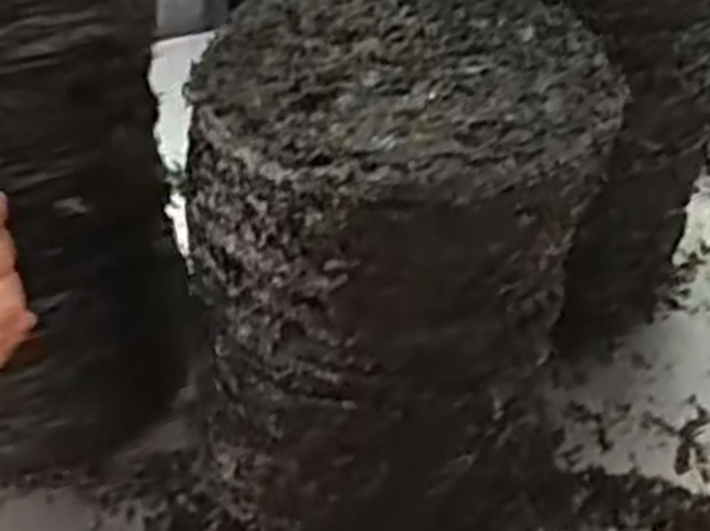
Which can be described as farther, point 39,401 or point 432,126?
point 39,401

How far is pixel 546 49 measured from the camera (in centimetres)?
51.5

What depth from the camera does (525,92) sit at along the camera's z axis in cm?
48.1

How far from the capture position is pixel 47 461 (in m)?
0.65

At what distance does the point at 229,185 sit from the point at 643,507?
0.30 meters

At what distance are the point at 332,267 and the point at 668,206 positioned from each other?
29.8 cm

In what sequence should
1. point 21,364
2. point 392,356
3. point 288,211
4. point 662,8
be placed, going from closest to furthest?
point 288,211 < point 392,356 < point 662,8 < point 21,364

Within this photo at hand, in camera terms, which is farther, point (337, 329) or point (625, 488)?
point (625, 488)

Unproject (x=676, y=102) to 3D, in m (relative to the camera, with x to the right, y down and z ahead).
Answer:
(0.189, -0.096, 0.604)

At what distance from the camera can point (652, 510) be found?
23.03 inches

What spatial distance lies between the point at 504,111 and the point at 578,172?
0.04 m

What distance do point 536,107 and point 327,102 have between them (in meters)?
0.09

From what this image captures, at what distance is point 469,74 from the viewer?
1.629 ft

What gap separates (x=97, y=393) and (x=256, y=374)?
15.5 centimetres

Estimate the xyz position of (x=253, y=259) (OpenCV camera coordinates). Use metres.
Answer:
(-0.045, -0.003, 0.485)

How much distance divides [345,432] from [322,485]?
3.4 centimetres

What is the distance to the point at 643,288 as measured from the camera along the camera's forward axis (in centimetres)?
71.7

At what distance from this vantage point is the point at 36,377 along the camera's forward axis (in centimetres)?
62.7

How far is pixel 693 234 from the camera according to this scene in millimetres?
781

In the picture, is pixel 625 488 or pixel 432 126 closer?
pixel 432 126

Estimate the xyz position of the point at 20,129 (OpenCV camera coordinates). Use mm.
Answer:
(-172, -70, 569)

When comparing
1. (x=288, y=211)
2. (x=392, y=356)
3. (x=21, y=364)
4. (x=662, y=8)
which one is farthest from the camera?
(x=21, y=364)

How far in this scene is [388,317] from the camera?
19.38 inches
